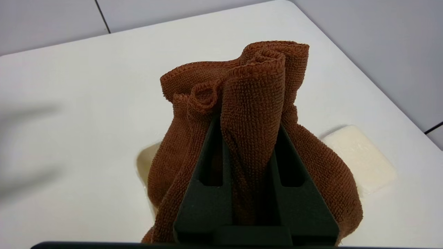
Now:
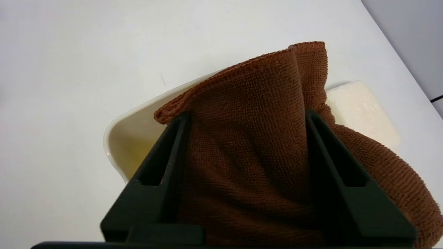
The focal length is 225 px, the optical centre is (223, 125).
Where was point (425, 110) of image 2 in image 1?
[420, 143]
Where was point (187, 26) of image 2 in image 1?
hidden
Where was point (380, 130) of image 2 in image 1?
[377, 166]
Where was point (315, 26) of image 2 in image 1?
[308, 82]
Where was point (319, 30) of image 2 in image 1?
[312, 85]
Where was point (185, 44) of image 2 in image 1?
hidden
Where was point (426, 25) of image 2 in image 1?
[402, 72]
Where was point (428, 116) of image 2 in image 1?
[424, 148]
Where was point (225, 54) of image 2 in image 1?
hidden
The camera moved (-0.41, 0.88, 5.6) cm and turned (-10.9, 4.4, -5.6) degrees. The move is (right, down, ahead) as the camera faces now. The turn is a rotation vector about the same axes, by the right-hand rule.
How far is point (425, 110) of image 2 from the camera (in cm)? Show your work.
Same point in image 1: (420, 143)
Lens distortion: small
Corrected for the turn = (420, 143) rotated by (10.9, -4.4, 5.6) degrees = (390, 117)
Shift in x = 390 - 425 = -35 px
Pixels from centre = 390 - 223 = 167 px
Depth = (focal length * move right - pixels from centre * move ahead) / shift = (225 * (-0.41) - 167 * 5.6) / (-35) = (-92.25 - 935.2) / (-35) = -1027.45 / (-35) = 29.4 cm
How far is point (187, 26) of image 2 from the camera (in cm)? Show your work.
Same point in image 1: hidden, so can't triangulate
Depth by eye ~ 27.9 cm
